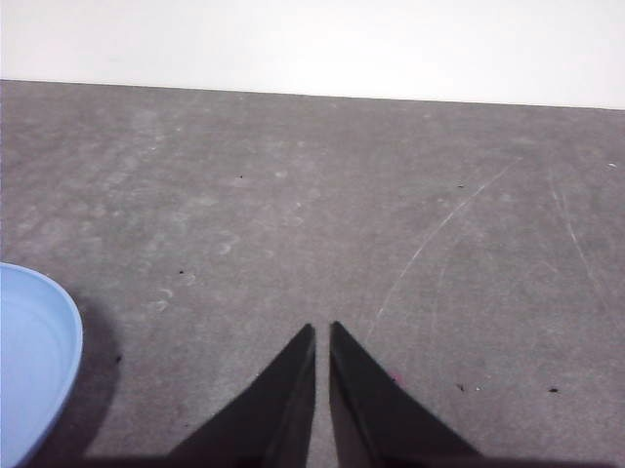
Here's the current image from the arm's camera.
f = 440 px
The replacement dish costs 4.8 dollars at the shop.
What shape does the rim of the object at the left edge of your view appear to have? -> Its visible rim is curved, as if it were round.
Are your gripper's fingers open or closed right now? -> Closed, or nearly so
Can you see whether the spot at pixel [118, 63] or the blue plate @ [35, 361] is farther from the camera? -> The spot at pixel [118, 63]
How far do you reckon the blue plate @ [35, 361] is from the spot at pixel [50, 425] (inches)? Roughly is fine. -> 3 inches
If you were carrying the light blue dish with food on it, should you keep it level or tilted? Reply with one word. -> Level
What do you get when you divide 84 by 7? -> It's 12
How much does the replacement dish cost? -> 4.8 dollars
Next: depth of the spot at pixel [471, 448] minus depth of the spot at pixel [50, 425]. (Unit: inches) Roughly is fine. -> -5 inches
